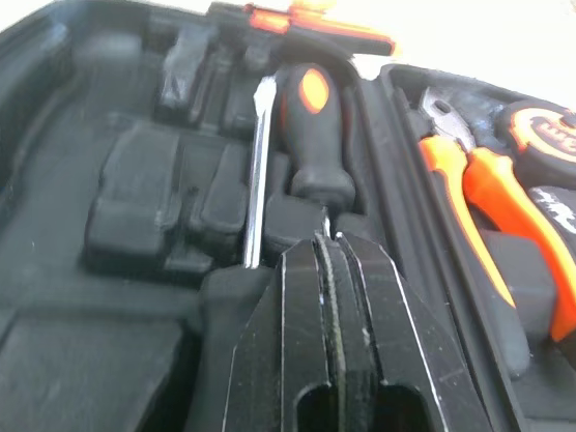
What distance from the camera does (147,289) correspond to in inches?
4.51

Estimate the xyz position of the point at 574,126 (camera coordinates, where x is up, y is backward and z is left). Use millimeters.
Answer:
(47, -203, -150)

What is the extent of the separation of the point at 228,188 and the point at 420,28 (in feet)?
1.045

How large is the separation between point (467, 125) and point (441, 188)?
73 millimetres

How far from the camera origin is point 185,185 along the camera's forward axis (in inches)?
5.21

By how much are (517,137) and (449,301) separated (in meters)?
0.121

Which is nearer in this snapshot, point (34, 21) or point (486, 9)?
point (34, 21)

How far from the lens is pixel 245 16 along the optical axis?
20.3 cm

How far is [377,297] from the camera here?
0.067 m

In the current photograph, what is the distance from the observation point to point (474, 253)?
0.409ft

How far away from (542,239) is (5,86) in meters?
0.195

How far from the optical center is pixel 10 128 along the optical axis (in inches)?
5.39

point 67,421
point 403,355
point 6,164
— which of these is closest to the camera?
point 403,355

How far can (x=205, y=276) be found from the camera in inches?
4.50

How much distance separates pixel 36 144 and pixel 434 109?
0.174 metres

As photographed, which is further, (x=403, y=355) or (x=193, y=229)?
(x=193, y=229)

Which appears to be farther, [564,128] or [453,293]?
[564,128]

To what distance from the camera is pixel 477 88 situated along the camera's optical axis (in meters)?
0.224

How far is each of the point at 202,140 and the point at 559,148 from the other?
16.7 cm

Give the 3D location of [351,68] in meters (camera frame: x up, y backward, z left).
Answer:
(0.073, -0.198, -0.032)

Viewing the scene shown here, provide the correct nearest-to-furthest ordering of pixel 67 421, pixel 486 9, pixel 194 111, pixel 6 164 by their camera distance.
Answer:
pixel 67 421
pixel 6 164
pixel 194 111
pixel 486 9

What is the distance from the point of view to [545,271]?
0.437ft

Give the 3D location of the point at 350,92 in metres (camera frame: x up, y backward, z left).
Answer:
(0.058, -0.189, -0.029)
